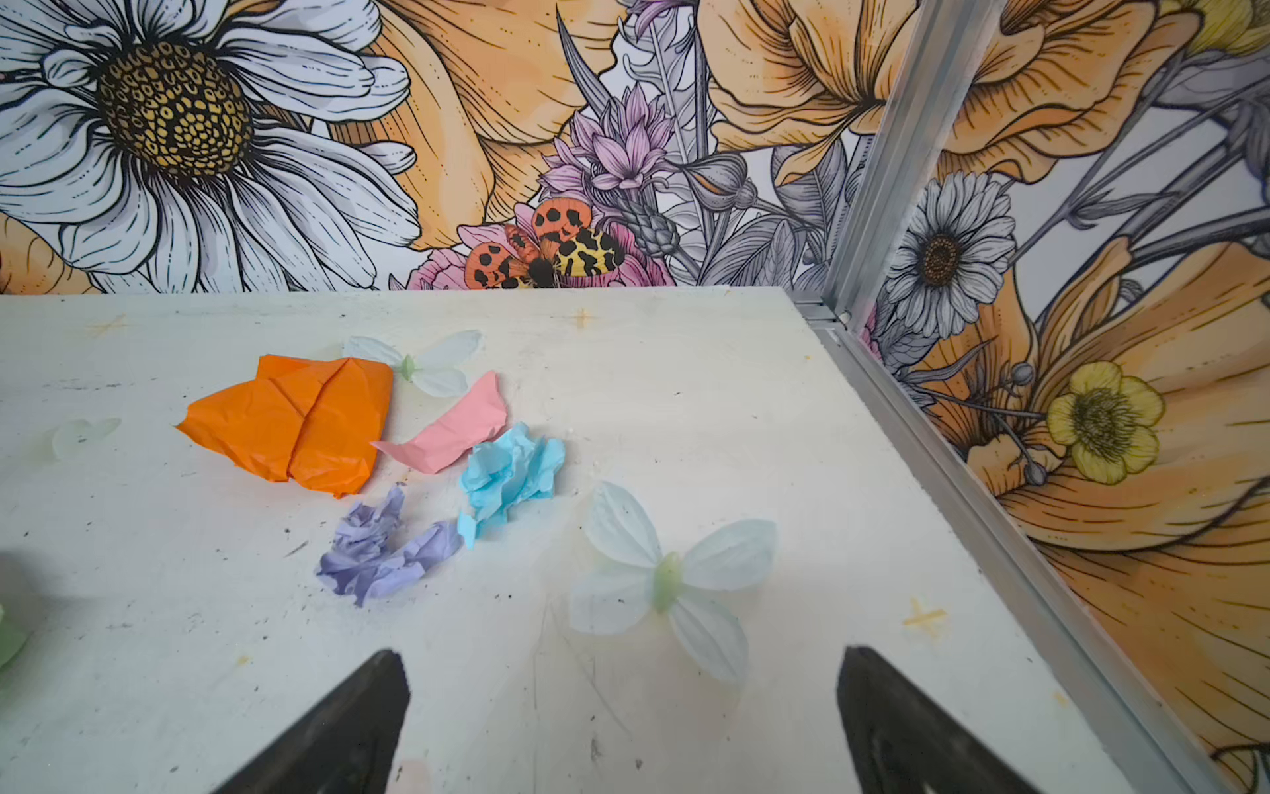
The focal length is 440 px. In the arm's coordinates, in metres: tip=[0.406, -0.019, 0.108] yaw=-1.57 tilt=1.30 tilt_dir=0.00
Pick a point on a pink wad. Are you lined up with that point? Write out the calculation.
Pink wad: at (473, 420)
Where the gripper would land, going straight down: (610, 786)
Offset right in the image ~ -0.092 m
Offset up in the image ~ 0.178 m
Image right, in the arm's axes = (cos(yaw), sin(yaw)) = (cos(-1.57), sin(-1.57)) = (0.001, -1.000)
Image up, in the arm's axes = (-sin(yaw), cos(yaw)) = (1.000, 0.001)
Move = offset right * image right + offset up * image up = -0.092 * (0.001, -1.000) + 0.178 * (1.000, 0.001) = (0.178, 0.092) m
Target = tip + move = (0.406, -0.019) + (0.178, 0.092) = (0.584, 0.073) m
Distance to move = sqrt(0.178**2 + 0.092**2) = 0.200 m
Lined up (within 0.02 m)? 0.200 >= 0.02, so no
